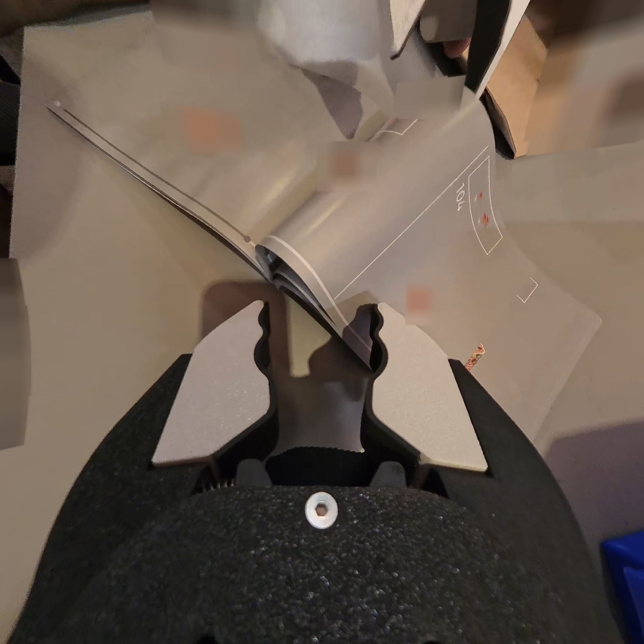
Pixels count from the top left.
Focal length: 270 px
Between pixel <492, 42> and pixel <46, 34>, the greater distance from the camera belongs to pixel <46, 34>.
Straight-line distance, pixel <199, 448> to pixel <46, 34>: 29.3 cm.
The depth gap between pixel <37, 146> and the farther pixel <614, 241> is 3.3 cm.
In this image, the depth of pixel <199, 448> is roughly 6.3 cm.
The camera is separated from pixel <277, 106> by 18.8 cm.
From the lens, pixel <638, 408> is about 17.5 cm away.
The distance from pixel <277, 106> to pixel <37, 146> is 15.1 cm.
